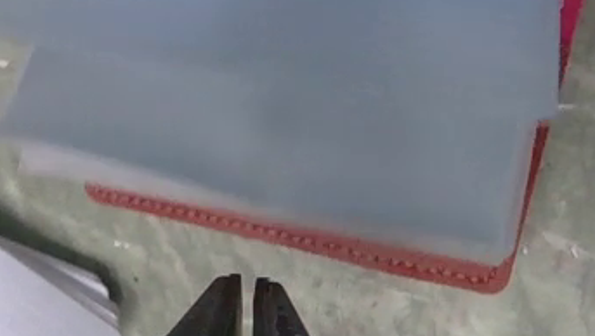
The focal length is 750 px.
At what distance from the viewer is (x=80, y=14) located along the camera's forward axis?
133mm

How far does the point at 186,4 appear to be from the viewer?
0.446 ft

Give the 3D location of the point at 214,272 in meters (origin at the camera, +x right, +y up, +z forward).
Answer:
(-0.022, -0.028, 0.198)

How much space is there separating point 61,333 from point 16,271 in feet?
0.071

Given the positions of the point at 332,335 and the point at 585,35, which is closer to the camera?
the point at 585,35

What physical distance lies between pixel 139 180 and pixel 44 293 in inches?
2.94

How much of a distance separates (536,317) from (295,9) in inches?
3.74

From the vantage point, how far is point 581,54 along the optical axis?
0.151 m

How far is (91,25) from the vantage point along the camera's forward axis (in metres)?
0.134

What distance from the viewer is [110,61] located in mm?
137

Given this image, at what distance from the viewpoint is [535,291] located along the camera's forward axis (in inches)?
6.90

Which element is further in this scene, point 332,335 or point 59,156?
point 332,335

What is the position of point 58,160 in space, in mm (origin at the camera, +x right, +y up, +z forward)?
(-46, 1, 144)

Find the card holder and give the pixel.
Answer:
(335, 248)

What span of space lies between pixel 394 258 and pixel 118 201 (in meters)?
0.073

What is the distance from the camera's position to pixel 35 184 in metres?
0.202

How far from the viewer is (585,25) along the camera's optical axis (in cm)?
14.9

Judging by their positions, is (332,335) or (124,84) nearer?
(124,84)
